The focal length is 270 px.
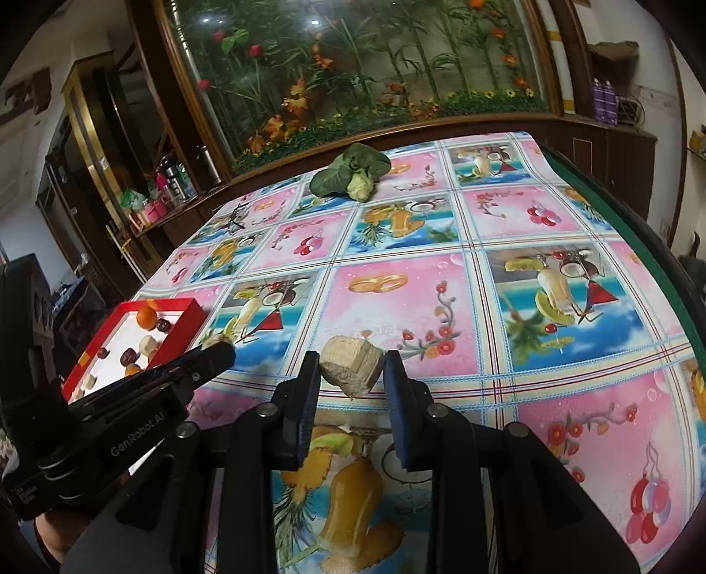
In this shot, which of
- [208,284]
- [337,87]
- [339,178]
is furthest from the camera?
[337,87]

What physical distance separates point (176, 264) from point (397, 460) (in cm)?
51.6

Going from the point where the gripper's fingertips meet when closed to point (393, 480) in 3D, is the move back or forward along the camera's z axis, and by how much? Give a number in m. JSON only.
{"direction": "back", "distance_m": 0.020}

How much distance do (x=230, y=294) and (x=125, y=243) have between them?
1.93 meters

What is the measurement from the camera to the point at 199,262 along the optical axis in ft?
1.41

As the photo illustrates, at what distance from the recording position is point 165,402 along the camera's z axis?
9.1 centimetres

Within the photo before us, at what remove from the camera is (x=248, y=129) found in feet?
3.83

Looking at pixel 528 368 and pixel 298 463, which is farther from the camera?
pixel 528 368

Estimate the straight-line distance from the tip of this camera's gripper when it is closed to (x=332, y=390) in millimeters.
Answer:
45

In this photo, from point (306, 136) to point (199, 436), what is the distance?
133.1 centimetres

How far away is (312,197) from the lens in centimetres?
46.9

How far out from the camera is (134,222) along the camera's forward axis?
1474 mm

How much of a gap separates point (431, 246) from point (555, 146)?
1149mm

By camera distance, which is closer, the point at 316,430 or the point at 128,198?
the point at 316,430

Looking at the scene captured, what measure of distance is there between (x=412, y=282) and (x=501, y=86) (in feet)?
3.98

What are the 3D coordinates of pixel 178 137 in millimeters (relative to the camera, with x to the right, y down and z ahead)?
(-986, -888, 1151)

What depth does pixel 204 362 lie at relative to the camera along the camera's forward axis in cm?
13.6

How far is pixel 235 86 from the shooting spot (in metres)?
0.99

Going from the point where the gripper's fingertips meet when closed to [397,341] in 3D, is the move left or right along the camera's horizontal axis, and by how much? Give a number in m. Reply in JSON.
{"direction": "right", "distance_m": 0.031}

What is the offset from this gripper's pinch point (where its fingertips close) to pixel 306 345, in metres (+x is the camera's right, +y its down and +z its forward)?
(-0.034, 0.004, 0.071)

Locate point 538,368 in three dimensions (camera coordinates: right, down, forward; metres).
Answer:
(0.109, 0.045, 0.125)

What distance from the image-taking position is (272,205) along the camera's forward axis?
50.6 centimetres

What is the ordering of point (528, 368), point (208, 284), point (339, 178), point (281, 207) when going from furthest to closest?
point (281, 207), point (339, 178), point (208, 284), point (528, 368)

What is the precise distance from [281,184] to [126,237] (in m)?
1.98

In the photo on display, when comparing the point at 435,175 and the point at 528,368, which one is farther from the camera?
the point at 435,175

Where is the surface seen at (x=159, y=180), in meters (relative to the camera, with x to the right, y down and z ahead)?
(-1.355, -0.787, 1.473)

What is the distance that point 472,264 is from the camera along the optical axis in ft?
0.69
